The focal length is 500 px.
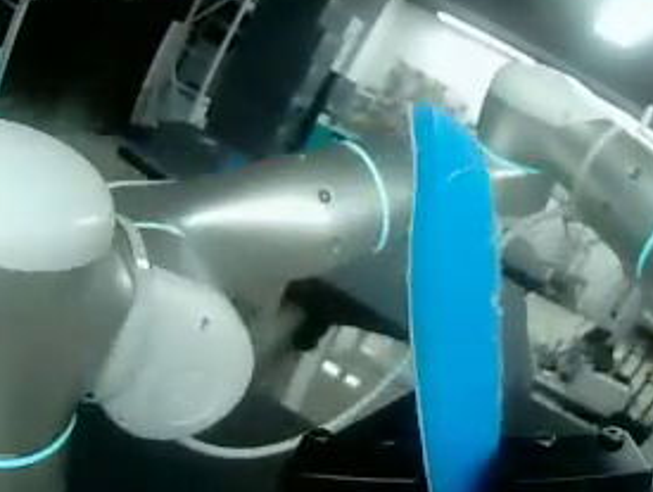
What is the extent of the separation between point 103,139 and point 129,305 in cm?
447.1

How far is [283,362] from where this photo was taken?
136.2 centimetres

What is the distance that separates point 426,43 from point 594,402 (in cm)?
452.7

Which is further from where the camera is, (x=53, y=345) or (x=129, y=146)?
(x=129, y=146)

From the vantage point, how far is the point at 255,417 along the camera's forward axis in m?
0.771

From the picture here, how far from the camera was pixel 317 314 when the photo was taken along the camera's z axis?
141.9 cm

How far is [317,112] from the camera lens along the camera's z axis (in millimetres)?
2128

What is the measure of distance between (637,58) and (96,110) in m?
5.443

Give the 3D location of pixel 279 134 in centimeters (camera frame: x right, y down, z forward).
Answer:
(-19.0, -41.4, 187.6)

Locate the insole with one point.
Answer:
(452,338)

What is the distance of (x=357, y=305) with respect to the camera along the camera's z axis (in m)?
1.382

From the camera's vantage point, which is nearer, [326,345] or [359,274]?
[326,345]

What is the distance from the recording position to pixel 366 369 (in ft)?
4.350

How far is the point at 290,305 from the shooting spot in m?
1.488

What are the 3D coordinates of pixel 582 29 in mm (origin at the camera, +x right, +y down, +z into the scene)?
(2696, -2381, 4581)

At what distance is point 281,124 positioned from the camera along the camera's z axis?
6.131 feet

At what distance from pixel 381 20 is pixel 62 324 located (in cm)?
625.8

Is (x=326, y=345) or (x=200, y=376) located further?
(x=326, y=345)
